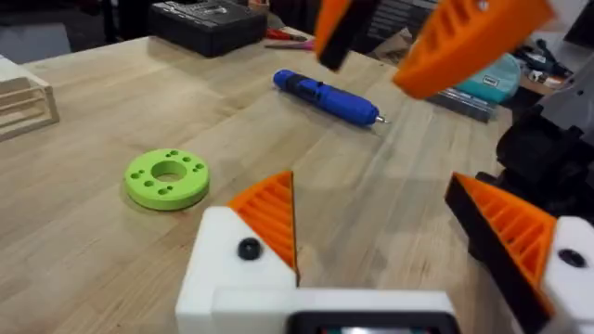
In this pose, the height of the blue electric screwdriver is 4.2 centimetres.
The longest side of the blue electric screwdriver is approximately 22.2 centimetres.
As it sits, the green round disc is 2.1 centimetres tall.
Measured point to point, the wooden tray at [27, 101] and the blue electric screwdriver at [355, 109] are 45.7 centimetres apart.
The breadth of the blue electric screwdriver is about 4.3 centimetres.
